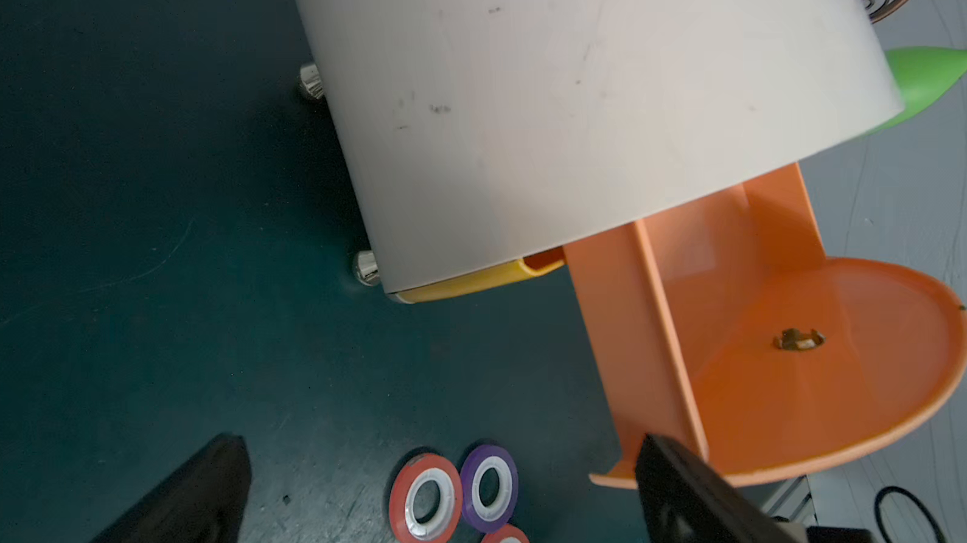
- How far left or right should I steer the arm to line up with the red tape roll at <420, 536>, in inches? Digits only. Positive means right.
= -0.6
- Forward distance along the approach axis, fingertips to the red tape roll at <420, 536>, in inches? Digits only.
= 3.5
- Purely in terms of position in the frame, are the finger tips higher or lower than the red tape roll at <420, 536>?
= higher
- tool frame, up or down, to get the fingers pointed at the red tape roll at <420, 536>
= down
